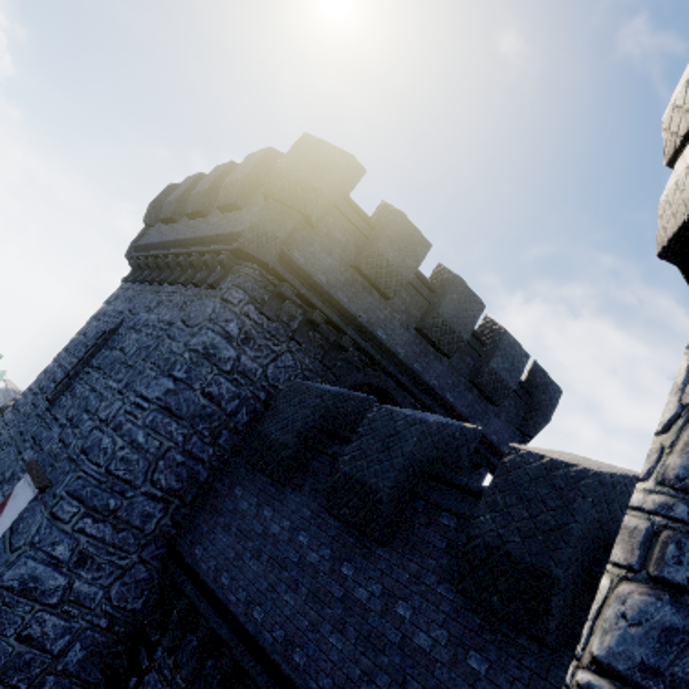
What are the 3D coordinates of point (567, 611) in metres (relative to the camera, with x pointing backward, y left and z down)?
(-6.27, -2.34, 2.73)

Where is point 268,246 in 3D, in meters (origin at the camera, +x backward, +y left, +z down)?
(-12.93, 1.60, -2.20)

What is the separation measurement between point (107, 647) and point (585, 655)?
36.5 ft

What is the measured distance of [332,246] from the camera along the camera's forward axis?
1375cm

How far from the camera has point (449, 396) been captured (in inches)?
638

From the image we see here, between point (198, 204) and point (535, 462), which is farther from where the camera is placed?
point (198, 204)

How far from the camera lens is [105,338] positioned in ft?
56.7

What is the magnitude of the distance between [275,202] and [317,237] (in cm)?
122

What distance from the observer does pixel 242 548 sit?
11181 mm

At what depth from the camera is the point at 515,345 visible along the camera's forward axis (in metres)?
16.8

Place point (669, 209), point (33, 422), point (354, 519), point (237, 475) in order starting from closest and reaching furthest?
point (669, 209), point (354, 519), point (237, 475), point (33, 422)

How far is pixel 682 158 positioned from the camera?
5.42 meters

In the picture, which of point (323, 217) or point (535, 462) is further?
point (323, 217)

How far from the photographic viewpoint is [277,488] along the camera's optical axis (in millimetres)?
11522

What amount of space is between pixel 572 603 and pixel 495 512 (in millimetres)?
1239

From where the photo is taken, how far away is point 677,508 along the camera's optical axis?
3959 mm

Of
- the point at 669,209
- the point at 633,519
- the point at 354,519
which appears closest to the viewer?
the point at 633,519

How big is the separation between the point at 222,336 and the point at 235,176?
4730mm

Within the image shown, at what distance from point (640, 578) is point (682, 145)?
4370 mm

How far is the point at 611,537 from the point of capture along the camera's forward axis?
651cm

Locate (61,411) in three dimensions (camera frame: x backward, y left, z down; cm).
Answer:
(-1589, 681, 147)

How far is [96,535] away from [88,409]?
3.20 meters
